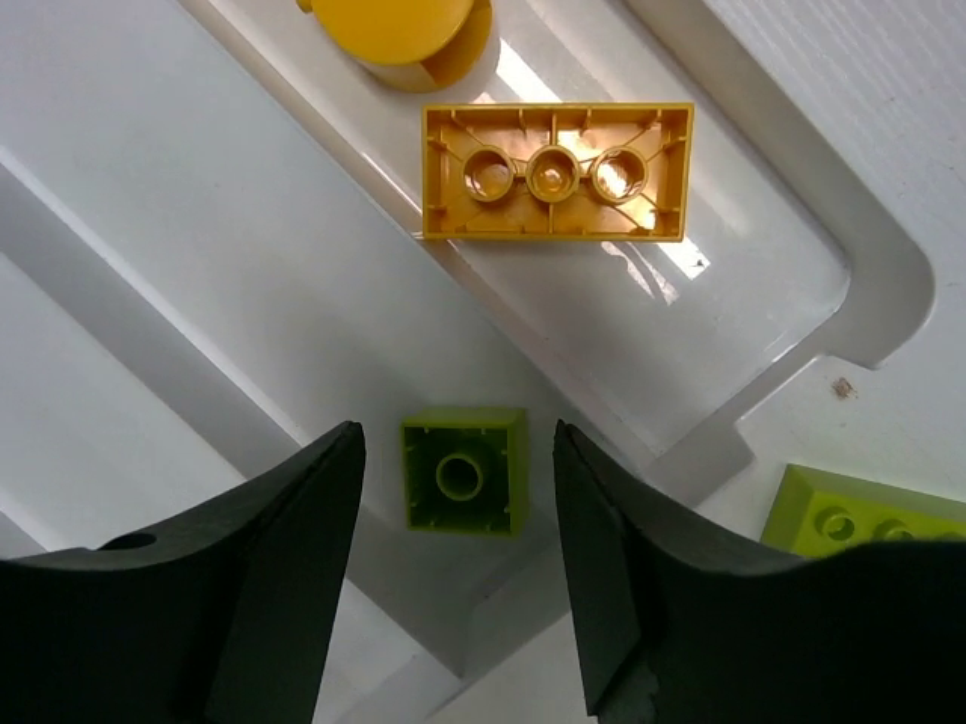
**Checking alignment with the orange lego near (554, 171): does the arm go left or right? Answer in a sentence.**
In the photo, the orange lego near (554, 171) is found to the right of the gripper.

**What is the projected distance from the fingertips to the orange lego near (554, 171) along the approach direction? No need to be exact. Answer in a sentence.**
In the pointing direction, the distance still to close between the jaws and the orange lego near (554, 171) is 49 mm.

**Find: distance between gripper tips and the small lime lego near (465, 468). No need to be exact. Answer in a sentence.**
From the end effector fingertips to the small lime lego near (465, 468) it is 21 mm.

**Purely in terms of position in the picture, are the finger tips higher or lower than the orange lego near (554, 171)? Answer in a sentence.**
The finger tips are lower in the picture.

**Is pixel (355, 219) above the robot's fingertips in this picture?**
Yes.

